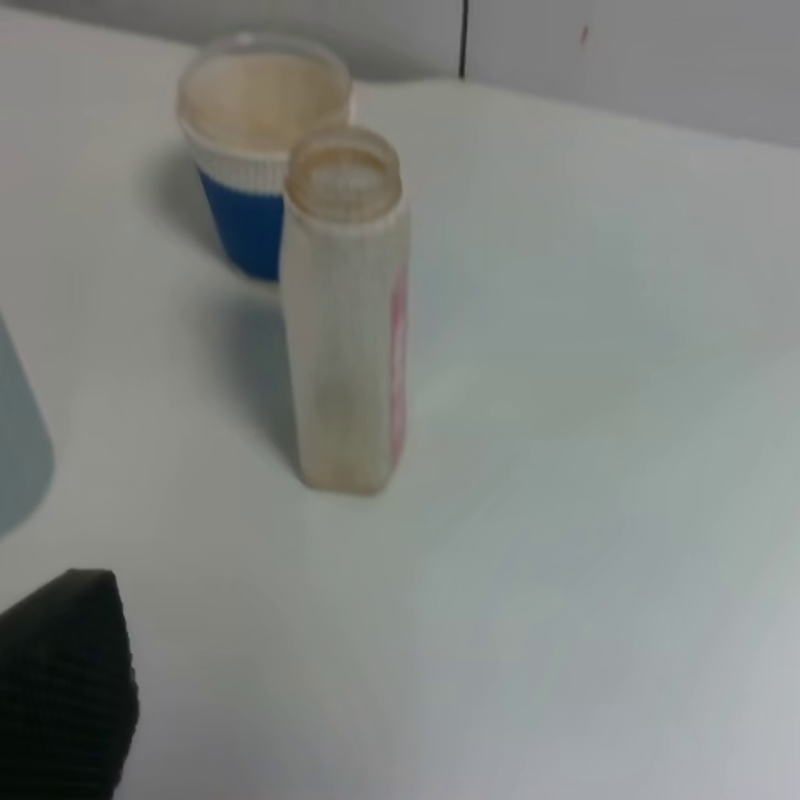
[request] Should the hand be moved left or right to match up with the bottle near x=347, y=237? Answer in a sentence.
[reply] In the photo, the bottle near x=347, y=237 is found to the left of the gripper.
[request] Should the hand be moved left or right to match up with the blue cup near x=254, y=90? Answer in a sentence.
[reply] In the photo, the blue cup near x=254, y=90 is found to the left of the gripper.
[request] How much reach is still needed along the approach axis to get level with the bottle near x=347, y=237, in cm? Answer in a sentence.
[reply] The forward distance from the fingertips along the gripper's pointing direction to the bottle near x=347, y=237 is 22.6 cm.
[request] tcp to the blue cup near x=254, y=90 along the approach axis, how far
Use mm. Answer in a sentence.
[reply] The fingertips would come level with the blue cup near x=254, y=90 after a forward move of 396 mm.
